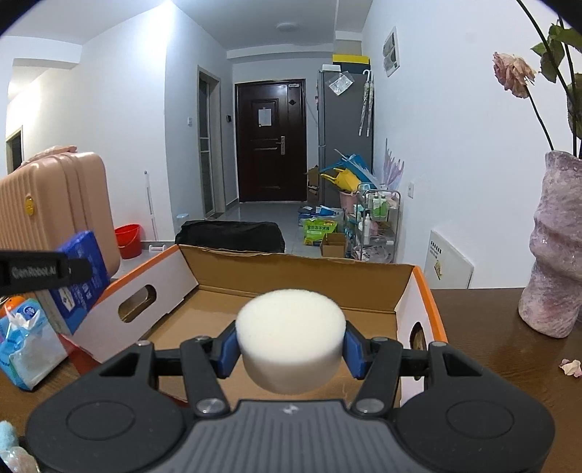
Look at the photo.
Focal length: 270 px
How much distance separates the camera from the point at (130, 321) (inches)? About 11.0 inches
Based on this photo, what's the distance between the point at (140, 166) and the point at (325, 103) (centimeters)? About 195.1 centimeters
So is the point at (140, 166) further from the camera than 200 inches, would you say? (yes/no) No
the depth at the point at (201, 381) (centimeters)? About 6.7 centimeters
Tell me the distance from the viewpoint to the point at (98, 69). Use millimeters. About 1804 millimeters
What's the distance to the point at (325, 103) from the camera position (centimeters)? About 235.9 centimeters
